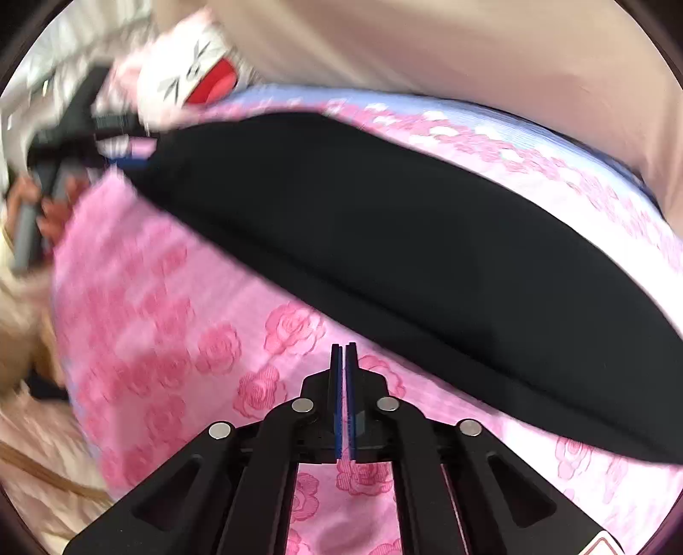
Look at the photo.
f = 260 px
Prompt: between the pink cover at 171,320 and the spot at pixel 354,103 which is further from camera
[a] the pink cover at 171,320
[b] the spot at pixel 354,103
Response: b

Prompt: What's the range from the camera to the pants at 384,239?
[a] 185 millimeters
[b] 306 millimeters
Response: a

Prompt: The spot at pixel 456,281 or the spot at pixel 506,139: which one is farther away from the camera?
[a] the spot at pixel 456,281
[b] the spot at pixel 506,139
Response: b

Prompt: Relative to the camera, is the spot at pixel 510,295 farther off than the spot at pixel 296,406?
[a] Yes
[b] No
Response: a

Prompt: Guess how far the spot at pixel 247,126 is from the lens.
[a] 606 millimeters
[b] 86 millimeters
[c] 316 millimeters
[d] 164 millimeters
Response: c

